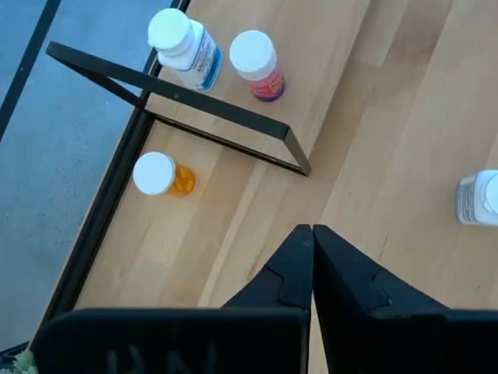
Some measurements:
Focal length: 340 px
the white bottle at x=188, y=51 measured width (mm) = 50
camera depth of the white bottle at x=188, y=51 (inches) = 12
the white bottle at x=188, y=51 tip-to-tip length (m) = 0.09
